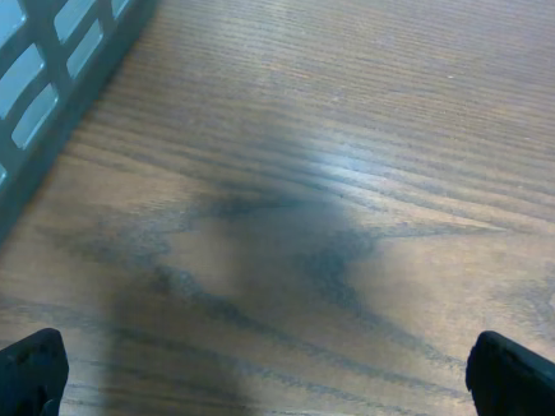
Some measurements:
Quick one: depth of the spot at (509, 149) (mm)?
242

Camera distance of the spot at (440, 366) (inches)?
7.6

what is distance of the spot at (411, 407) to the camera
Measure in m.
0.183

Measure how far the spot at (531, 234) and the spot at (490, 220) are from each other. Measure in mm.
24

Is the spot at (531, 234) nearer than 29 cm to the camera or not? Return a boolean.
true

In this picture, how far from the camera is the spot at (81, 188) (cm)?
19.1

